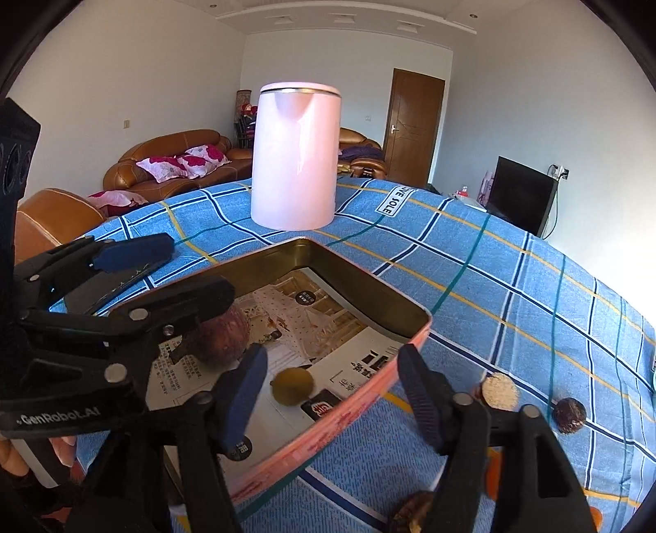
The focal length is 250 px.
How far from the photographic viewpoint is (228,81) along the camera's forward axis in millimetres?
2898

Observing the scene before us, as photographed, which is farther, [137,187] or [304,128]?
[137,187]

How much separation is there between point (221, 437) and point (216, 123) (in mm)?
4291

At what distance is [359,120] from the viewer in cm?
349.4

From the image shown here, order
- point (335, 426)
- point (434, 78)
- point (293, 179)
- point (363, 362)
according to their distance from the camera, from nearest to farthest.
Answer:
point (335, 426), point (363, 362), point (293, 179), point (434, 78)

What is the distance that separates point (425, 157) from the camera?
3.783 m

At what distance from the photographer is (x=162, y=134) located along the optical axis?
7.063ft

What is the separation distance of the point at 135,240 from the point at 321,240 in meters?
0.246

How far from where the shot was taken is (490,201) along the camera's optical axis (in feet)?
5.716

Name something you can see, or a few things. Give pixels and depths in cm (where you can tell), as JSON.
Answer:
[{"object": "brown wrinkled fruit", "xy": [414, 511]}, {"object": "dark round fruit", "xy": [224, 334], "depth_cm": 15.2}]

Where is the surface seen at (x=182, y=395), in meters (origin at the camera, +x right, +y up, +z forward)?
(-0.103, -0.079, 0.141)

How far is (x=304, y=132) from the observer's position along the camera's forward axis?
0.289 m

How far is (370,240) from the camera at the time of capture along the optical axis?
14.09 inches

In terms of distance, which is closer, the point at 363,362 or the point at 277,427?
the point at 277,427

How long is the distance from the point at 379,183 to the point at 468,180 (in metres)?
2.771

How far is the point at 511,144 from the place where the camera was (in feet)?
5.104

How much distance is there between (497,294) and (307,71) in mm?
4462

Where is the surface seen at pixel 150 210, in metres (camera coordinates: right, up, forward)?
(-0.290, 0.115, 0.317)
